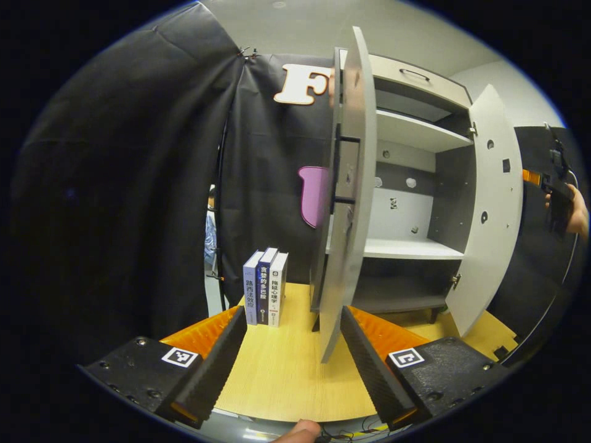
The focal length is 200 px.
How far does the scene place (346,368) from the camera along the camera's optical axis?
37.3 centimetres

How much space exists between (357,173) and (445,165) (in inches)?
26.05

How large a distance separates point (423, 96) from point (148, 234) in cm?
105.3

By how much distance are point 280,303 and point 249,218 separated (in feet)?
1.34

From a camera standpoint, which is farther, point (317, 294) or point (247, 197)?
point (247, 197)

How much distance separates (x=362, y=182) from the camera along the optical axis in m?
0.22

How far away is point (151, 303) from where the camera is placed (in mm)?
517

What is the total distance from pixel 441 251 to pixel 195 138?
936 mm

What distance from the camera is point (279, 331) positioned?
1.779 feet

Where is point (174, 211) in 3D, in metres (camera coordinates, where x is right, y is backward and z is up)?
(-0.411, -0.579, 0.041)

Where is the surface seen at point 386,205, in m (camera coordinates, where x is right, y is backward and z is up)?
(0.361, -0.716, 0.074)

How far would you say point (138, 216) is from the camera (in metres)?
0.45

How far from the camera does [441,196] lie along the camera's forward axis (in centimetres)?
63.4

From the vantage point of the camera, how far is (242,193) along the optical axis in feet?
2.49

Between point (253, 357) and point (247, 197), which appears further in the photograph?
point (247, 197)

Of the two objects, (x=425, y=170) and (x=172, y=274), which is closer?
(x=172, y=274)

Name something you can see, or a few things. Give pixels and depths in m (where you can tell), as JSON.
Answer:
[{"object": "white cabinet", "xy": [413, 246], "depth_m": 0.562}, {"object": "wooden table", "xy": [283, 375]}]

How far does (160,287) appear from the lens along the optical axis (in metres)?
0.55
